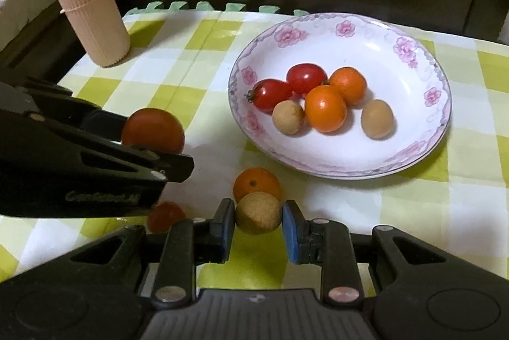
Q1. With two side-by-side cameras at this spot, which would have the bigger pixel offset between views: the small tan round fruit seen at (259, 212) or the red fruit seen at (268, 93)?
A1. the small tan round fruit

Q2. If two balls were rolled at equal speed straight from the camera, one to the red fruit seen at (268, 93) and one to the small tan round fruit seen at (259, 212), which object would be hit later, the small tan round fruit seen at (259, 212) or the red fruit seen at (268, 93)?
A2. the red fruit

